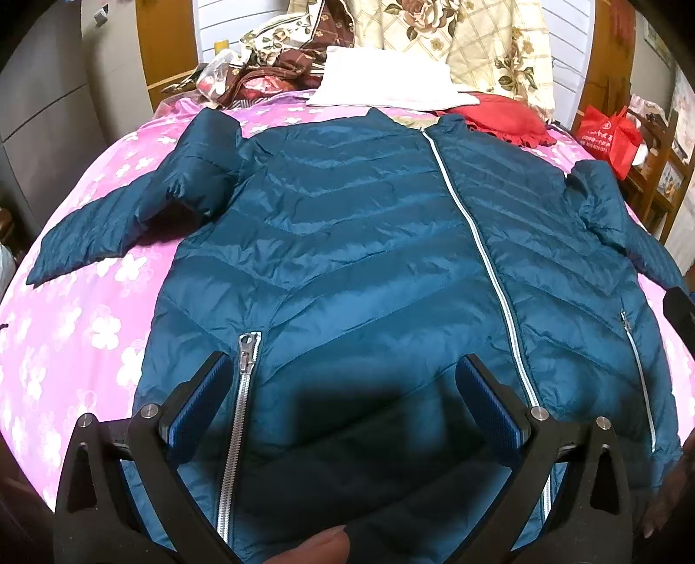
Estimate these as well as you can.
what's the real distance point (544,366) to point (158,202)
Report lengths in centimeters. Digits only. 32.7
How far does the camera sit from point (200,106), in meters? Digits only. 0.613
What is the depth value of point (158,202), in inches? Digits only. 7.3
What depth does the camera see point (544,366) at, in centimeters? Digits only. 13.8
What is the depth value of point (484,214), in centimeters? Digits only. 24.5
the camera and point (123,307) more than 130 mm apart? Yes.
